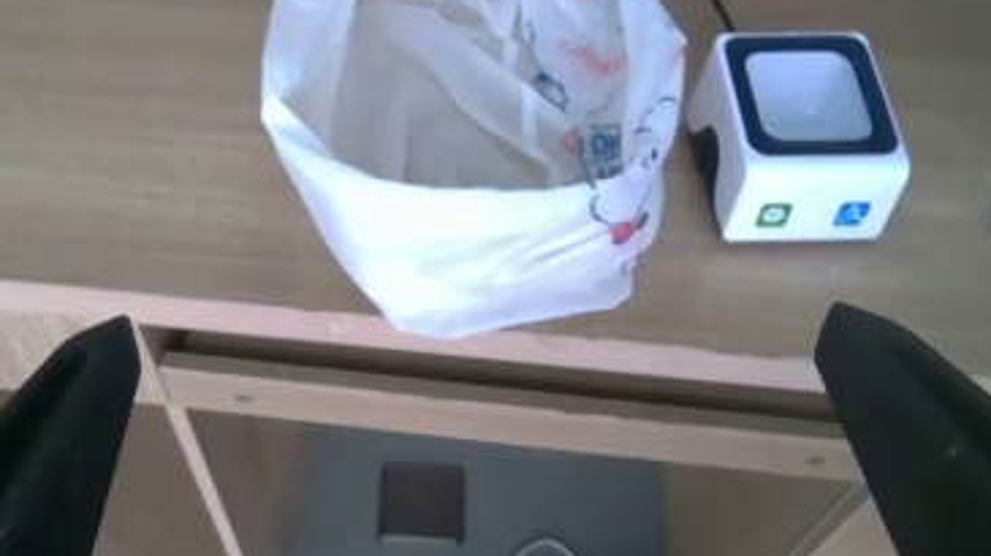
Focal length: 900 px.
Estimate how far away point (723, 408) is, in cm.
56.8
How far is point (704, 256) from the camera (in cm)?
50.7
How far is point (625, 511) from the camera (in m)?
1.166
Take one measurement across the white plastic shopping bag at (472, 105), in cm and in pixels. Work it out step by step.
Physical size: about 20.8 cm
Opposite edges: (264, 105), (680, 105)
Apparent size = 680 - 264 = 416 px
